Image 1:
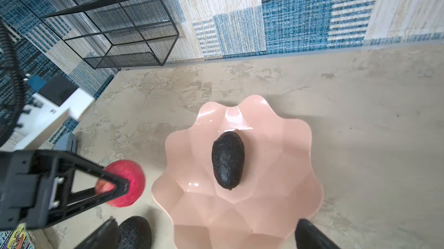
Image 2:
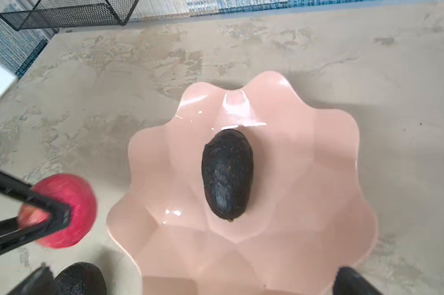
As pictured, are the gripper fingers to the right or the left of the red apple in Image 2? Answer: right
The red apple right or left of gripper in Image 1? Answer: left
